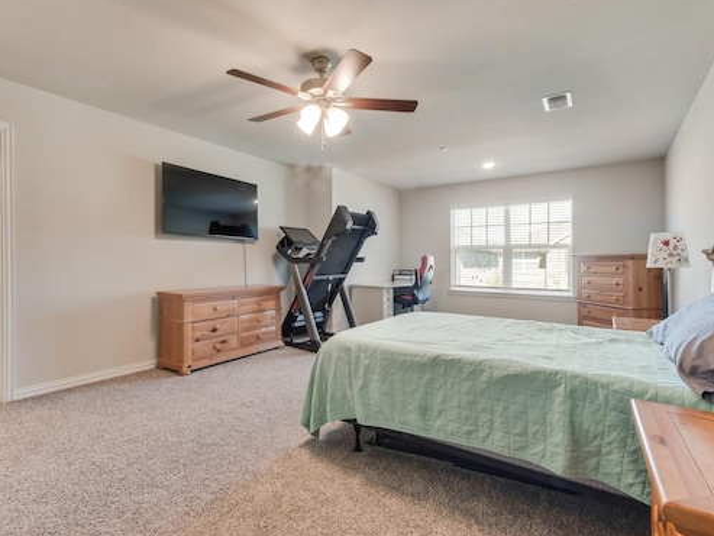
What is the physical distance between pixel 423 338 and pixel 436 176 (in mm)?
3940

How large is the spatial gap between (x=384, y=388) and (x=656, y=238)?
253 centimetres

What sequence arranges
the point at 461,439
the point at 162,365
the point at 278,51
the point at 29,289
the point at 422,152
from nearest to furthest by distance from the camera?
the point at 461,439, the point at 278,51, the point at 29,289, the point at 162,365, the point at 422,152

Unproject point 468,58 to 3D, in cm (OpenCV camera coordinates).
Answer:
(70, -133, 232)

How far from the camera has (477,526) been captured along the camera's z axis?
154cm

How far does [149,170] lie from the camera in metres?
3.51

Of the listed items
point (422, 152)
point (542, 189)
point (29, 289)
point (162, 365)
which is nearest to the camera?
point (29, 289)

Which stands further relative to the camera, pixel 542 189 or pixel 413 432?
pixel 542 189

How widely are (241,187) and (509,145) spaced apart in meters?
3.06

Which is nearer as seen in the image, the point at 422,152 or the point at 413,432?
the point at 413,432

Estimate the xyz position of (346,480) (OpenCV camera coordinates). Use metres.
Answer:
(-0.05, 1.03, 1.83)

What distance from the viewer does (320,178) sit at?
503 centimetres

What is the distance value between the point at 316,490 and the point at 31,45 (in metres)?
3.02

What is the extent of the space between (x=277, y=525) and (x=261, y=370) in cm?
212

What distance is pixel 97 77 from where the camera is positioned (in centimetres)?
254

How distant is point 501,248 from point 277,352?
3.76 metres

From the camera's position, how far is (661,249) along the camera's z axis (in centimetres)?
287

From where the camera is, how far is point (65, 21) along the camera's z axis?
1.93 meters

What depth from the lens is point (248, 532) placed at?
1478mm

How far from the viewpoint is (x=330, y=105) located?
2347 millimetres

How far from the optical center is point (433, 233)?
20.6 ft

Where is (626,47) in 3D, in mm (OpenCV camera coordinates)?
(1594, -1314, 2210)

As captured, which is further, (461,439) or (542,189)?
(542,189)
